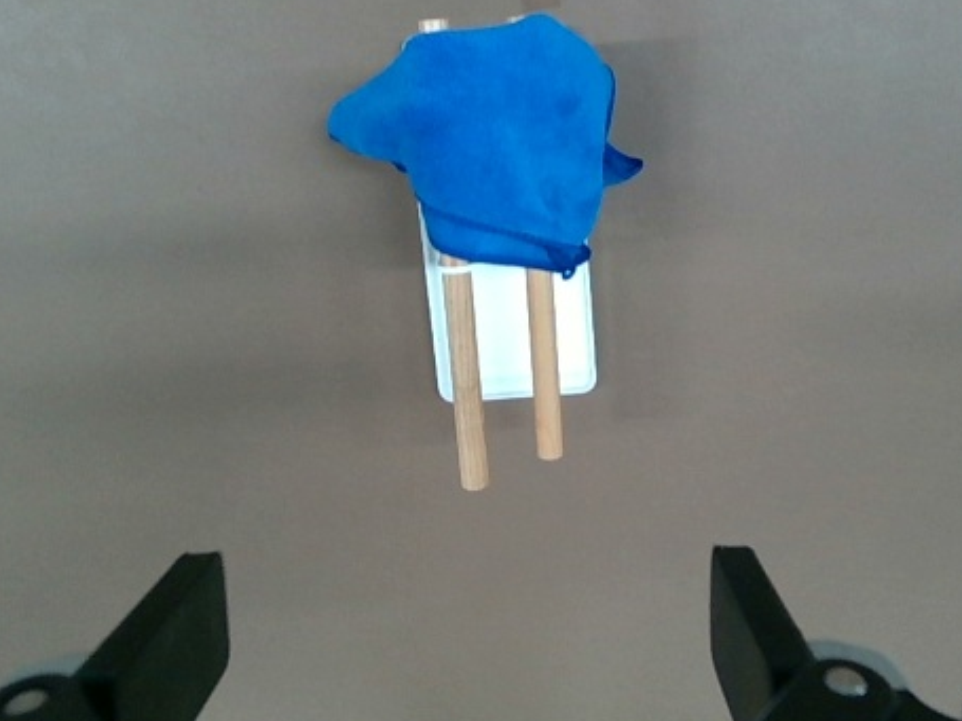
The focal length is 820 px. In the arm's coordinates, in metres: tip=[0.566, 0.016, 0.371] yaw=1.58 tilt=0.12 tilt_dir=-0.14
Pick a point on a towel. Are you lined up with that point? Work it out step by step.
Towel: pixel (491, 117)
Spot straight below the gripper: (512, 274)
Offset right in the picture ≈ -0.007 m
Offset up in the picture ≈ 0.079 m
Picture right, in the arm's axes = (cos(yaw), sin(yaw)) = (cos(1.58), sin(1.58)) = (-0.009, 1.000)
Picture up, in the arm's axes = (-sin(yaw), cos(yaw)) = (-1.000, -0.009)
Move = offset right × picture right + offset up × picture up = -0.007 × (-0.009, 1.000) + 0.079 × (-1.000, -0.009) = (-0.079, -0.008) m
Goal = tip + move = (0.566, 0.016) + (-0.079, -0.008) = (0.487, 0.008) m
Distance to move = √((-0.079)² + (-0.008)²) = 0.079 m
Lined up (within 0.02 m)? 0.079 ≥ 0.02, so no
